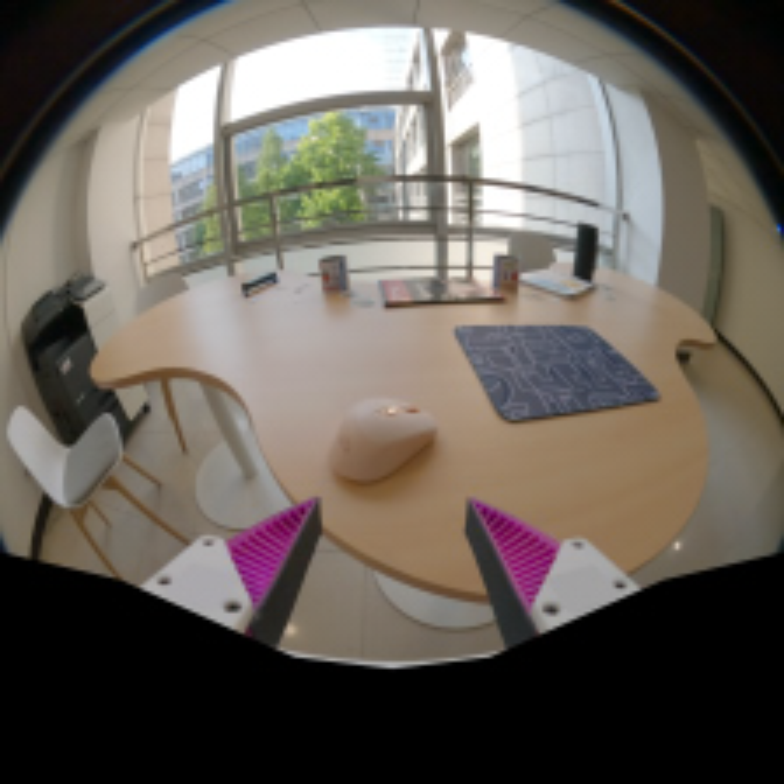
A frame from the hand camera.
What's the biggest dimension of the small pale mouse (mm)? -> 95 mm
Give the depth of the small pale mouse relative to the camera. (Unit: mm) -> 267 mm
I'm about to grab the small pale mouse. How wide is it (mm)? -> 68 mm
